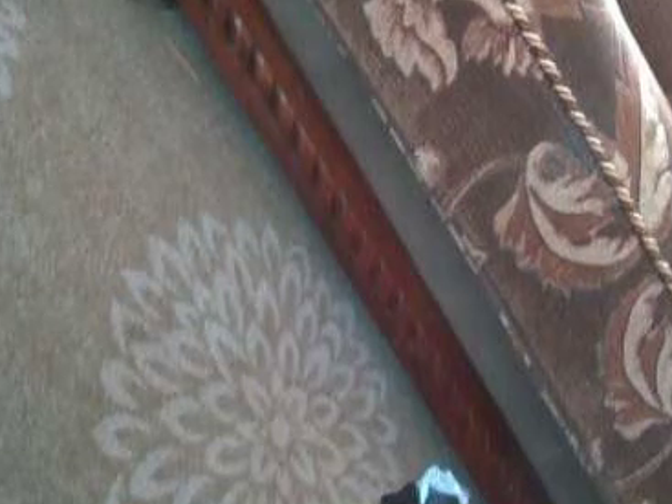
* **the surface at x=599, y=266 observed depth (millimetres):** 584
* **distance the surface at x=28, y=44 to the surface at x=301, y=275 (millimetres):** 373
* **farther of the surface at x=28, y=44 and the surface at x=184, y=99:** surface at x=184, y=99
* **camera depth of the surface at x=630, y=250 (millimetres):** 573
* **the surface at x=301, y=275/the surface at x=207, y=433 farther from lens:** surface at x=301, y=275
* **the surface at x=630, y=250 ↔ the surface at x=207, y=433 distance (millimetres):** 463
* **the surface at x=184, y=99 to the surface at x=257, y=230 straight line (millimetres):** 155
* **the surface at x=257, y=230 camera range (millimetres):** 812
